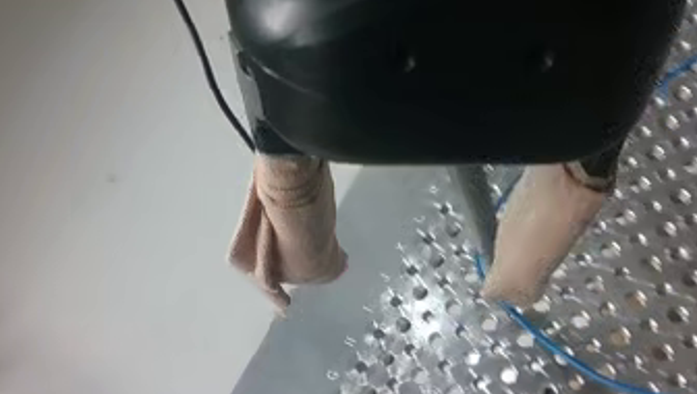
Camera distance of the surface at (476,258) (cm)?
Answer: Its depth is about 33.7 cm.
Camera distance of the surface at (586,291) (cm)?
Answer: Its depth is about 31.0 cm.
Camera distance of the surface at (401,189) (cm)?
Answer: Its depth is about 37.0 cm.
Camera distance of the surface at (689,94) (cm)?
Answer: Its depth is about 33.9 cm.
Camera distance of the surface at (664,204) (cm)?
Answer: Its depth is about 31.6 cm.
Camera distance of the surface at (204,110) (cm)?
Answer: Its depth is about 46.2 cm.
